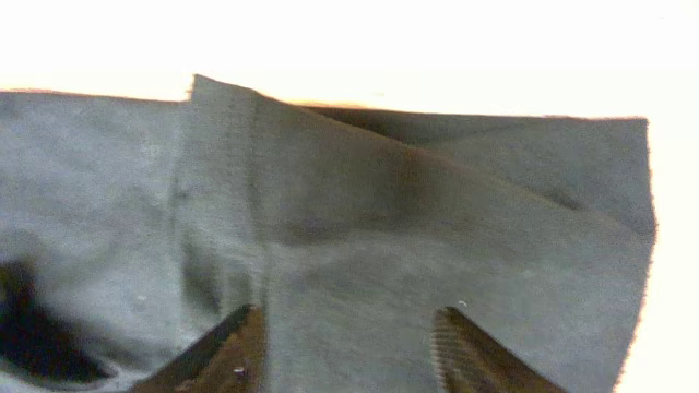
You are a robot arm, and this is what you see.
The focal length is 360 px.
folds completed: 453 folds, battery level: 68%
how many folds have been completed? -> 453 folds have been completed.
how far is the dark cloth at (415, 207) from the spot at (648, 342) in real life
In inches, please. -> 4.8 in
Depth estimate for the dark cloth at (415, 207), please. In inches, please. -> 5.6 in
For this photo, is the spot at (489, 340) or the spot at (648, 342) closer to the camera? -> the spot at (489, 340)
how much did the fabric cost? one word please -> unknown
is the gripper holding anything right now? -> doesn't look like it, the fingers are open
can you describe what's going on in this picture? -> a dark grey piece of fabric with a stitched seam is lying on a bright, washed-out white surface, with part of it folded over. two dark gripper fingertips poke in from the bottom edge, and there's a dark shadowy patch at the lower left.
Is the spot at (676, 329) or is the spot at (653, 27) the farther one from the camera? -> the spot at (676, 329)
